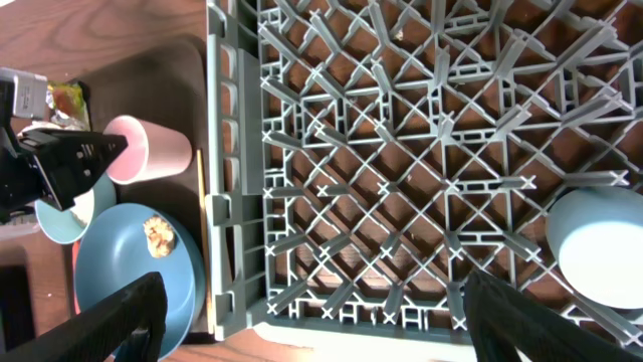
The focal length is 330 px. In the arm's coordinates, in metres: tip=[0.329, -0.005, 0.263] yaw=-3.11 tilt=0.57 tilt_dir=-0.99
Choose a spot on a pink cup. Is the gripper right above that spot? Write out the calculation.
Pink cup: at (155, 157)
Spot straight below the gripper: (399, 225)
Error right in the picture ≈ -0.271 m
Error up in the picture ≈ 0.073 m
Picture right, in the arm's axes = (cos(yaw), sin(yaw)) = (cos(-3.11), sin(-3.11)) = (-1.000, -0.032)
Picture up, in the arm's axes = (-sin(yaw), cos(yaw)) = (0.032, -1.000)
Move = error right × picture right + error up × picture up = -0.271 × (-1.000, -0.032) + 0.073 × (0.032, -1.000) = (0.273, -0.064) m
New position = tip + move = (0.329, -0.005) + (0.273, -0.064) = (0.602, -0.069) m
Distance to move = √(0.273² + (-0.064)²) = 0.280 m
Lined up (within 0.02 m)? 0.280 ≥ 0.02, so no
